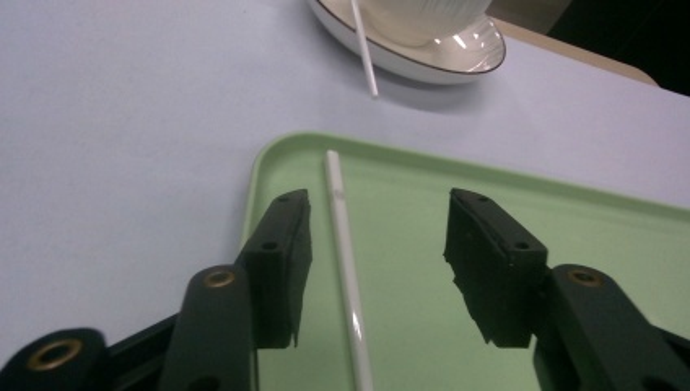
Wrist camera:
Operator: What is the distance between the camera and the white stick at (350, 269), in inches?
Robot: Around 6 in
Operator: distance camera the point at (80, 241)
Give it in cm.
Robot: Around 14 cm
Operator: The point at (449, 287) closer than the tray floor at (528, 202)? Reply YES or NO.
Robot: YES
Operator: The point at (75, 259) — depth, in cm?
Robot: Around 13 cm
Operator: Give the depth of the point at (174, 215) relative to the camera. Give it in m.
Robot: Around 0.15 m
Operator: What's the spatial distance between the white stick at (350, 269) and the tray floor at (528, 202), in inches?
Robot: Around 6 in
